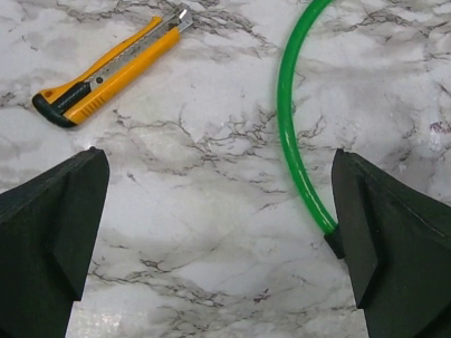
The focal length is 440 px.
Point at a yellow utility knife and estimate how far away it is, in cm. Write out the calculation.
Location: (68, 104)
Opposite edges: (45, 117), (191, 22)
Size in the image = sqrt((191 - 45)^2 + (117 - 22)^2) = 174 px
Physical size ≈ 13.7 cm
Distance from the camera = focal length * physical size / size in the image = 440 * 13.7 / 174 = 34.6 cm
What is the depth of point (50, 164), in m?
0.34
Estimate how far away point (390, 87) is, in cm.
37.4
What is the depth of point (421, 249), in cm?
8.0
